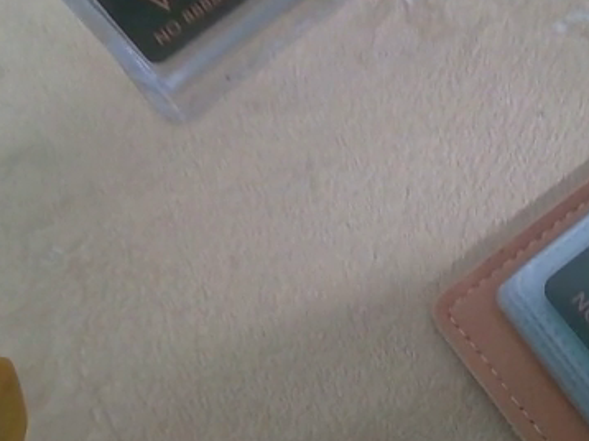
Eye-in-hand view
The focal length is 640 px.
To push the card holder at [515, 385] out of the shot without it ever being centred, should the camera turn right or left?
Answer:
left
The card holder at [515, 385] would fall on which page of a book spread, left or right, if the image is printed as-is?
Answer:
right
